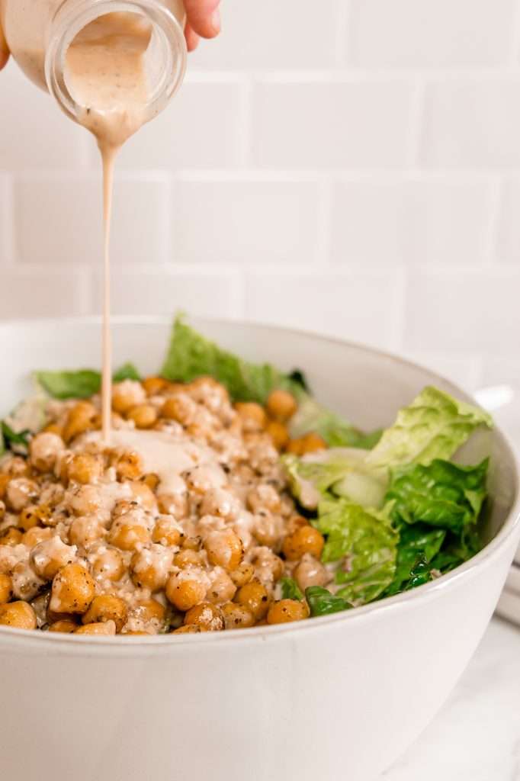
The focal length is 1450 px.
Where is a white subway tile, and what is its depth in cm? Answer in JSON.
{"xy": [411, 221], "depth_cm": 139.0}
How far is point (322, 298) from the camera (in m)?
1.42
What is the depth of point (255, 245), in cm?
139.3
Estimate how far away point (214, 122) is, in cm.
133.8
